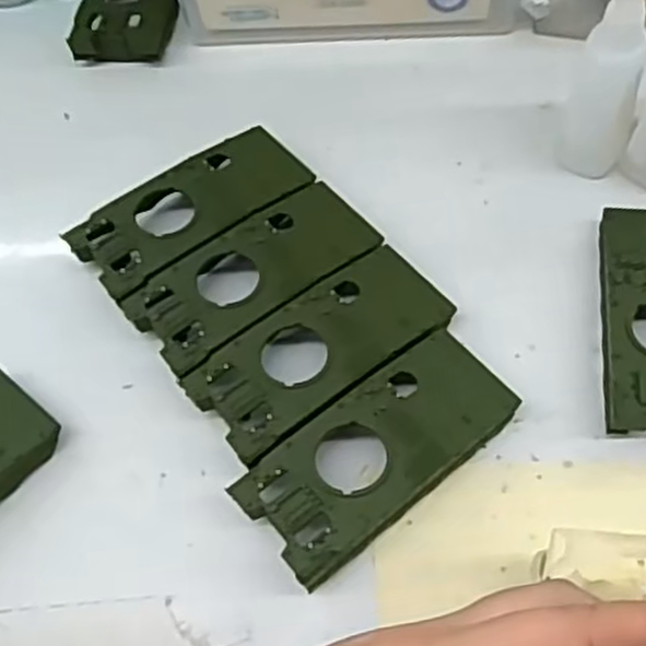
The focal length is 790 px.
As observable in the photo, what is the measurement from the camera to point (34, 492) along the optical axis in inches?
12.49

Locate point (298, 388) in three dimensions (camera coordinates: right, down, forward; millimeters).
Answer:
(-8, 25, 303)

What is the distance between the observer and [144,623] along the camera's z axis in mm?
286

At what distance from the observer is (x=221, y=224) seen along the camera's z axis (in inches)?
13.86

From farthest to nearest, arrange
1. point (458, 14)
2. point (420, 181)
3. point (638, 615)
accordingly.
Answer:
point (458, 14)
point (420, 181)
point (638, 615)

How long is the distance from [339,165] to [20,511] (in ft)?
0.667

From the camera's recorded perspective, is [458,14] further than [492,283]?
Yes

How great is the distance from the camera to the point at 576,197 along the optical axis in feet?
1.165

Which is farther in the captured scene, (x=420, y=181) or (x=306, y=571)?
(x=420, y=181)

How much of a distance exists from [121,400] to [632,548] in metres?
0.204

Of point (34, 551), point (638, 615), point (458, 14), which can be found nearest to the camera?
point (638, 615)

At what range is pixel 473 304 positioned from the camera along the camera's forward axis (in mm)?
332

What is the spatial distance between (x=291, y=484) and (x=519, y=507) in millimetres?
84

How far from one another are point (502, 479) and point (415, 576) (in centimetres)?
4.9

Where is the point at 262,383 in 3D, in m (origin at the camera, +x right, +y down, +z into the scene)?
(-0.022, 0.023, 0.305)

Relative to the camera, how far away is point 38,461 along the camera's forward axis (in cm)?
31.5

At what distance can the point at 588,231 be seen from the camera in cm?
34.1

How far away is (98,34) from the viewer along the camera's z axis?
42.6cm

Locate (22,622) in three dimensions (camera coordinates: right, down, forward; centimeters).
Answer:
(-10.6, 10.7, 29.3)

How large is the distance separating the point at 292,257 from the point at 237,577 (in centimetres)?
13.0

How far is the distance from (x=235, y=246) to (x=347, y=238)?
0.047m

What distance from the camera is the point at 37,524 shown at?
0.311 meters

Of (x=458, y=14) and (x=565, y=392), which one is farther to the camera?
(x=458, y=14)
